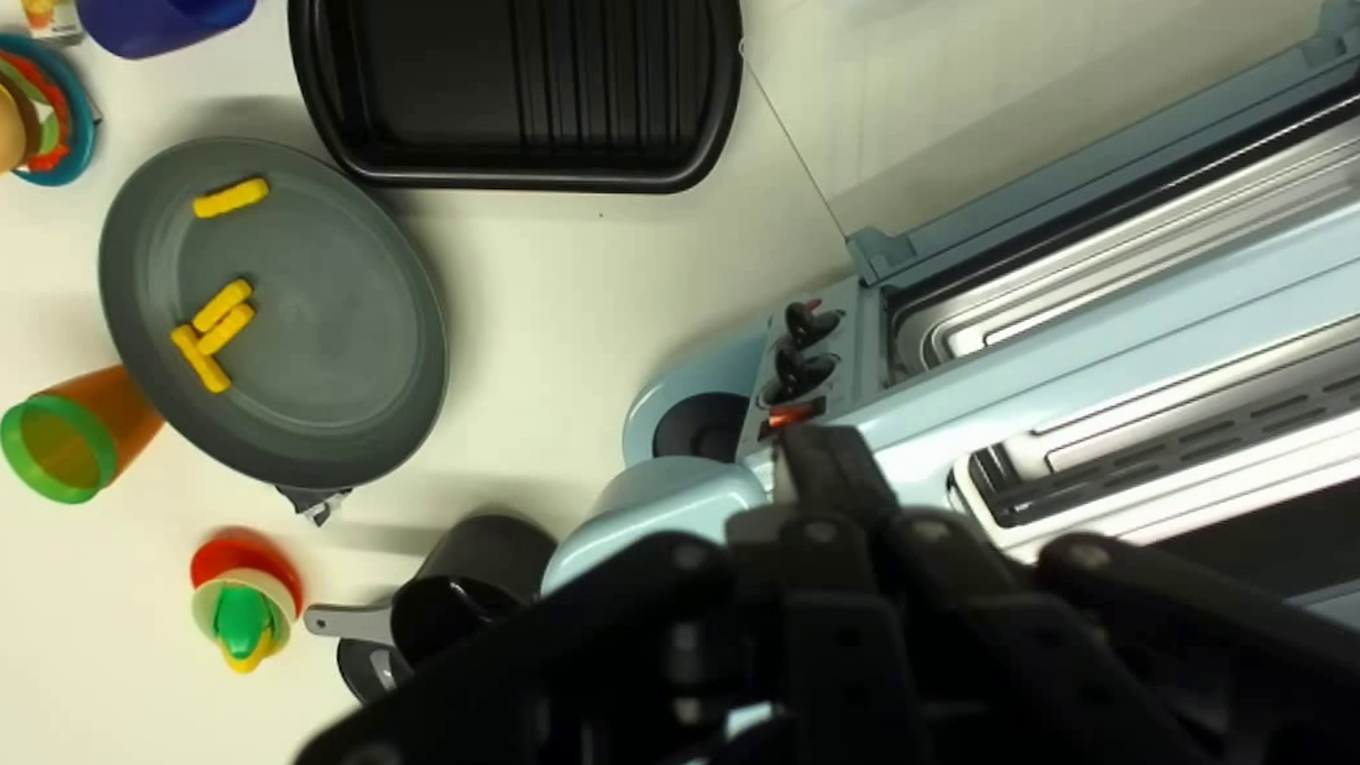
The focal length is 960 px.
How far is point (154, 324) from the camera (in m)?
0.671
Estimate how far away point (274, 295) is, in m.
0.651
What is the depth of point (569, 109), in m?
0.552
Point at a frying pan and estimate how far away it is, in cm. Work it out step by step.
Pixel: (336, 362)
Endpoints: (134, 175), (411, 452)
Size in pixels = √((411 - 134)² + (452 - 175)²) = 392 px
Actual size ≈ 25.0 cm
Distance = focal length × actual size / size in pixels = 960 × 25.0 / 392 = 61.2 cm
